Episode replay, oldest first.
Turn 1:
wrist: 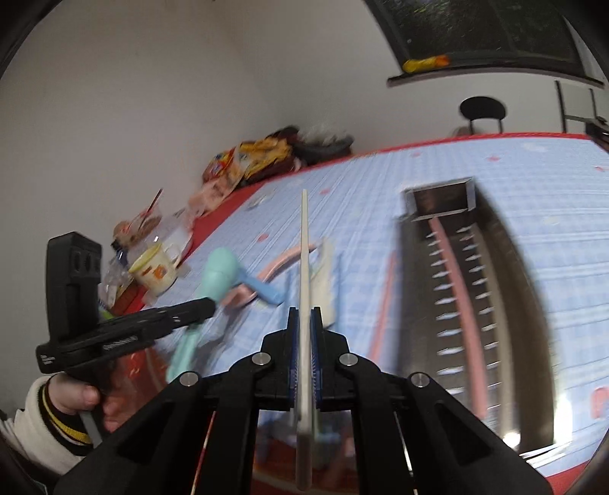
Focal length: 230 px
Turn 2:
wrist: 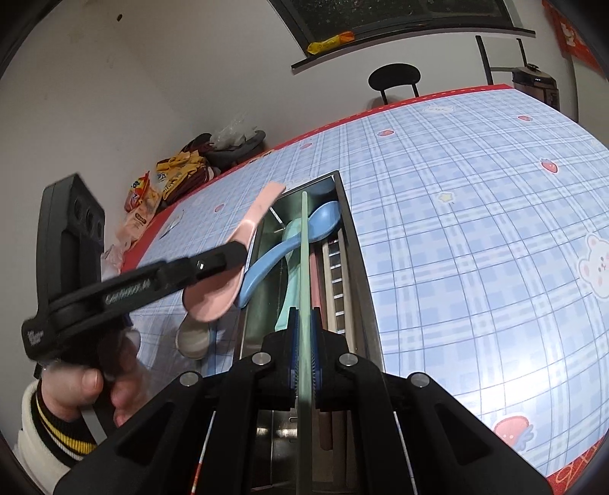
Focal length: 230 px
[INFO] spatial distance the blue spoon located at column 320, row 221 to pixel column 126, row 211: 97.2 centimeters
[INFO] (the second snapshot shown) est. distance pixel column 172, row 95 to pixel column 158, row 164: 51.5 centimeters
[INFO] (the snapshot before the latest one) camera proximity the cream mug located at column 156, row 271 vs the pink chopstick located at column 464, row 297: The pink chopstick
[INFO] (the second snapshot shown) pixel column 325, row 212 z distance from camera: 23.3 centimeters
